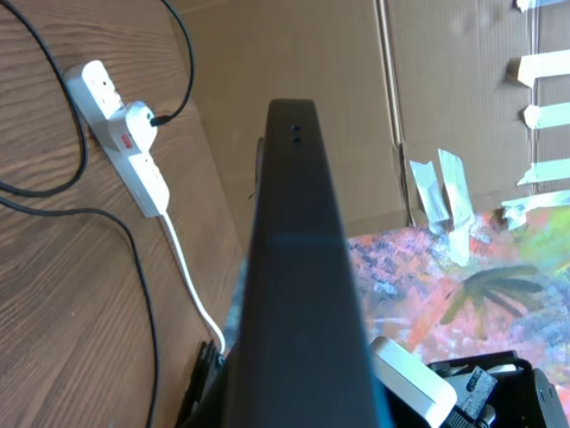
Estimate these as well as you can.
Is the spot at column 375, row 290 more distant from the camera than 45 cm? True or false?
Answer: true
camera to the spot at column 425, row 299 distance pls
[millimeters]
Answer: 1092 mm from the camera.
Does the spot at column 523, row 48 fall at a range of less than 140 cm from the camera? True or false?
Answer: true
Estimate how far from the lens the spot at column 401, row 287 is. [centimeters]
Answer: The spot at column 401, row 287 sits about 107.7 cm away.
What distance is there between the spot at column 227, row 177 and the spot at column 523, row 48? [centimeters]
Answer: approx 71.7 cm
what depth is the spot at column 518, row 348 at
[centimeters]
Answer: Depth: 115.9 cm.
